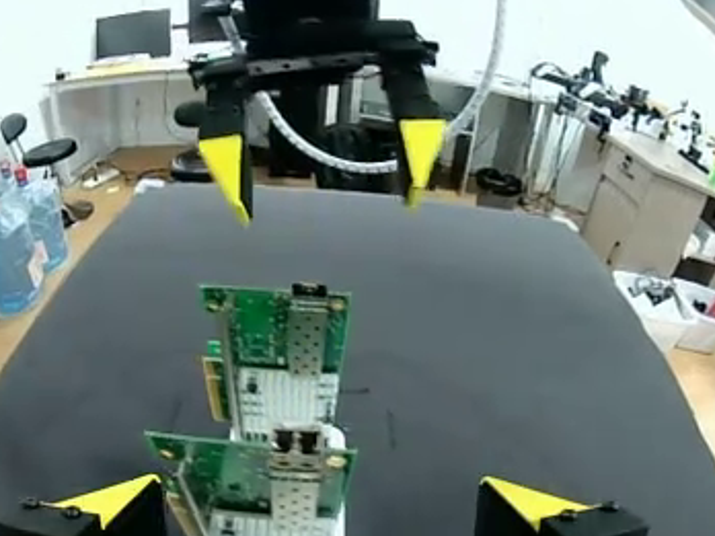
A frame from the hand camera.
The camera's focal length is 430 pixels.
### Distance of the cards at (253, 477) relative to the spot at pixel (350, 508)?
About 14.9 centimetres.

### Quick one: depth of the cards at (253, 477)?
About 12.5 centimetres.

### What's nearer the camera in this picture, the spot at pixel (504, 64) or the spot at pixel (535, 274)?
The spot at pixel (535, 274).

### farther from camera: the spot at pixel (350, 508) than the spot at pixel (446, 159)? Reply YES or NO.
NO.

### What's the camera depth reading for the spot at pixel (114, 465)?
About 24.0 centimetres.

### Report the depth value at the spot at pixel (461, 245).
About 54.7 centimetres.

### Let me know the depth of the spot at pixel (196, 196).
About 59.1 centimetres.

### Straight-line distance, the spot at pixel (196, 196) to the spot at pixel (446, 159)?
About 244.3 centimetres.

